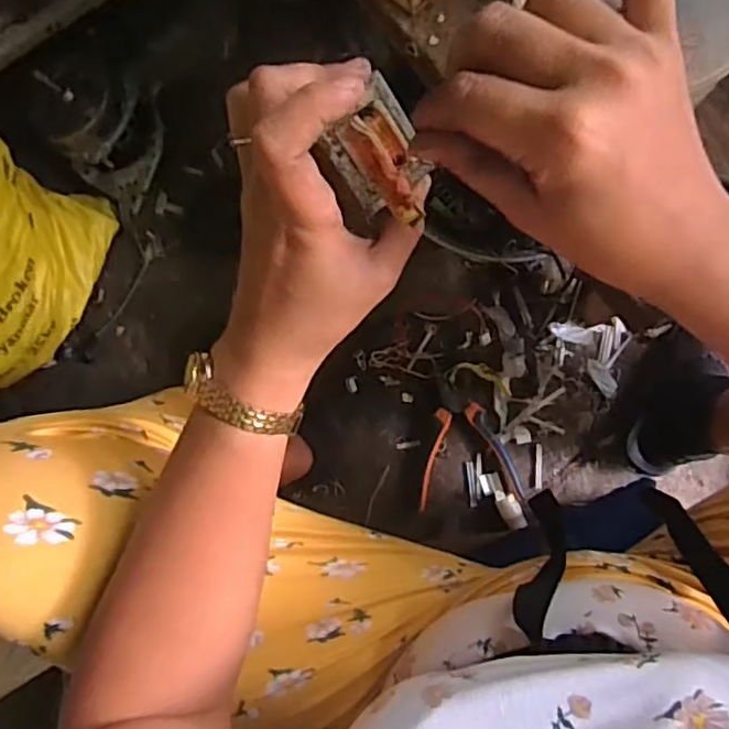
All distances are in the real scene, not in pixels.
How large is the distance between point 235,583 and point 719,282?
27.3 centimetres

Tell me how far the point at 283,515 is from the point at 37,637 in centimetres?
15.7

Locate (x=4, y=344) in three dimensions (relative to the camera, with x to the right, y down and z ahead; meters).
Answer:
(-0.381, -0.021, 0.763)

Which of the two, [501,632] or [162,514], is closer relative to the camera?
[162,514]

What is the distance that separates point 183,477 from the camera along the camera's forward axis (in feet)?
1.122

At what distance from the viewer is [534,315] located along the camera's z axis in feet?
2.613

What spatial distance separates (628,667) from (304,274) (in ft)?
0.728

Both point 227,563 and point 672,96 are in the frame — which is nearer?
point 672,96

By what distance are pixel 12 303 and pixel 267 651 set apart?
0.505m

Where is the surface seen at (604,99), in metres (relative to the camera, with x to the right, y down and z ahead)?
(0.078, -0.086, 0.209)

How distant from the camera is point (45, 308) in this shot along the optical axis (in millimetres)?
786

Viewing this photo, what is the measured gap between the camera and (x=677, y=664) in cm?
26.7

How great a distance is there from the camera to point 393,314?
0.809 m

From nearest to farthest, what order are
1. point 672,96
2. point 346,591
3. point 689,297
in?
point 672,96 → point 689,297 → point 346,591

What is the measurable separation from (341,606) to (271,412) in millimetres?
185

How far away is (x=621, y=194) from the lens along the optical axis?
22.4 cm

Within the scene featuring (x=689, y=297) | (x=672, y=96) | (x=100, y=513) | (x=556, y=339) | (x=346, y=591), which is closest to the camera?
(x=672, y=96)

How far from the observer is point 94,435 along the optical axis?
0.436m

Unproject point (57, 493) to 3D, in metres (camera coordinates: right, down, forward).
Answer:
(-0.164, 0.071, 0.380)

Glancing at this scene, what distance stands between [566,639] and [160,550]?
23.0 cm

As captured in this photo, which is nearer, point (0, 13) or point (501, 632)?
point (501, 632)

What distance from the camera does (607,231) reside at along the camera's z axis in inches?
9.31

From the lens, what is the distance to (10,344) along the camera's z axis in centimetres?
76.7
